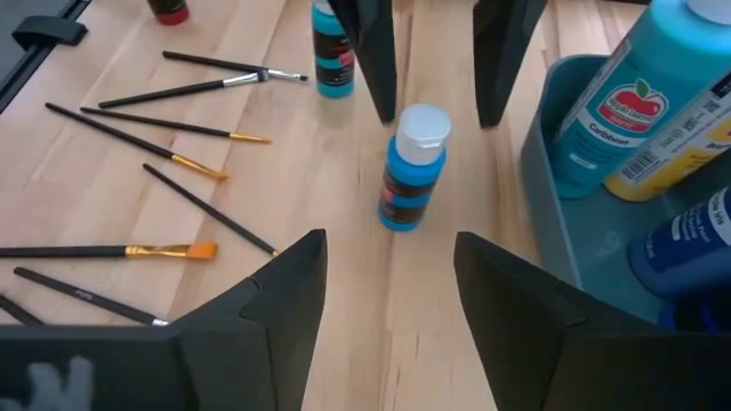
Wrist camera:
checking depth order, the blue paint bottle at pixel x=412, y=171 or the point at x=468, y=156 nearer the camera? The blue paint bottle at pixel x=412, y=171
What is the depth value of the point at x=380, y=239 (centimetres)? 26.6 centimetres
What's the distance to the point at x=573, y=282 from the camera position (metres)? 0.207 metres
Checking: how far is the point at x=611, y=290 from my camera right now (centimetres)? 25.2 centimetres
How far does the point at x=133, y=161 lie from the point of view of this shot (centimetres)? 28.8 centimetres
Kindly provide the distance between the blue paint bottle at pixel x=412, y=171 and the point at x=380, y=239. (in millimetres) 76 millimetres
